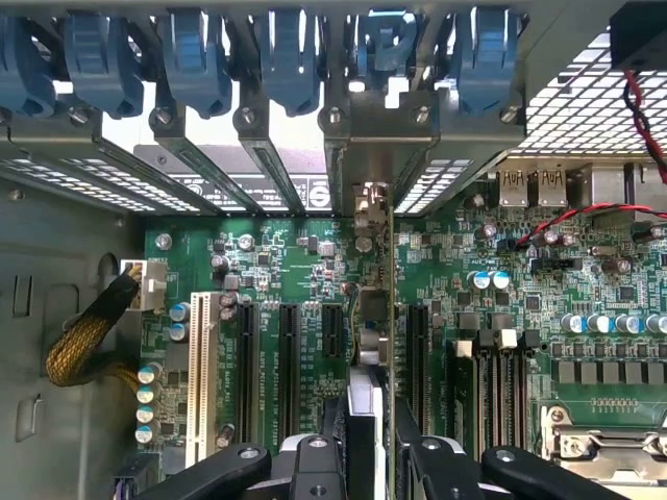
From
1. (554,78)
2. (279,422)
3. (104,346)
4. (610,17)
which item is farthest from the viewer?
(279,422)

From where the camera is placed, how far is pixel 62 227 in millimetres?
156

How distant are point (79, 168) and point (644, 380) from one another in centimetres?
24.7

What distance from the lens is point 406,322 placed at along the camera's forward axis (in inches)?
7.80

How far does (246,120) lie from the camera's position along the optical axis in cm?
9.7

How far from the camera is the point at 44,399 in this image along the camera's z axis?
14.8cm

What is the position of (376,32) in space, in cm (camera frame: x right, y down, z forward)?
(0.9, -4.7, 8.6)

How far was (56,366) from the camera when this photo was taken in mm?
135

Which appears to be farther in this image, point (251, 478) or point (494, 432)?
point (494, 432)

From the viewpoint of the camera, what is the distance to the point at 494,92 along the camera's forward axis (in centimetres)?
8.6

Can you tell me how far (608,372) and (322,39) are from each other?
0.195m

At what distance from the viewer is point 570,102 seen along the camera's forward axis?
0.121m

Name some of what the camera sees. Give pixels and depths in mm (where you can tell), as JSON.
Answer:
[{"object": "gpu", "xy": [374, 313]}, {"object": "slot covers", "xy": [198, 172], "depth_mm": 129}]

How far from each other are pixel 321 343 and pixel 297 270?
0.038 meters

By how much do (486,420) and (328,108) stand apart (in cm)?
16.6

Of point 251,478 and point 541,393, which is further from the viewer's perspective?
point 541,393

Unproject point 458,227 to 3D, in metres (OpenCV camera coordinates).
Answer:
(0.062, -0.014, 0.203)

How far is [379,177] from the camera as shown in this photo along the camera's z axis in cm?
12.8
